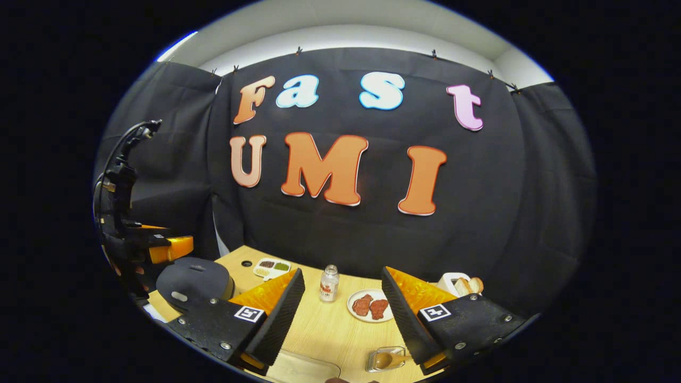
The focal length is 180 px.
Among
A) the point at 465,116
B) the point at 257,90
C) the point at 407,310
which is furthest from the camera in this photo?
the point at 257,90

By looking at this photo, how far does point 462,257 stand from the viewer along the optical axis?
1.944ft

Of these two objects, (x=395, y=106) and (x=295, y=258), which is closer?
(x=395, y=106)

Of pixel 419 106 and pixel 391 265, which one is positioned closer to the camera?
pixel 419 106

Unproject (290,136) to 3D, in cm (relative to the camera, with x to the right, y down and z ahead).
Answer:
(-22.1, -28.2, 67.6)

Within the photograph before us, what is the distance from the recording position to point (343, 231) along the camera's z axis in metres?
0.706

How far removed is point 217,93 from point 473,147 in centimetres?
135.7

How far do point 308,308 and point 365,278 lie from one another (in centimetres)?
31.1

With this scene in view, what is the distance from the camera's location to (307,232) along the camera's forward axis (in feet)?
2.449

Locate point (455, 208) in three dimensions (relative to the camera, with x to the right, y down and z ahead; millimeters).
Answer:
(466, 63, 581)

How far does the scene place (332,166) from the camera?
662 millimetres

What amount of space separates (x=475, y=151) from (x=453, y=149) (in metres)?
0.115

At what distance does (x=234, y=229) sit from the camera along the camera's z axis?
0.890 meters

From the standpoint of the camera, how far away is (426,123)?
0.553 m

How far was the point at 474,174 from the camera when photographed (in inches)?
21.19

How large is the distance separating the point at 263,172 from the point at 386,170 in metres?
0.556

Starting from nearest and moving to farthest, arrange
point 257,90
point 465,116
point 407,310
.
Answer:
point 407,310 → point 465,116 → point 257,90

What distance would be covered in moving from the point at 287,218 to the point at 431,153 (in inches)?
27.30

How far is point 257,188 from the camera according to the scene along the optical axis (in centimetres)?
76.8

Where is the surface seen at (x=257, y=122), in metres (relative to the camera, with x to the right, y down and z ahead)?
(-0.420, -0.411, 0.705)

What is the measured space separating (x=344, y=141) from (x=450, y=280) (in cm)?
70.5

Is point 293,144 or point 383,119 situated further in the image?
point 293,144

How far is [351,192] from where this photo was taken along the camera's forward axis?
66.8cm
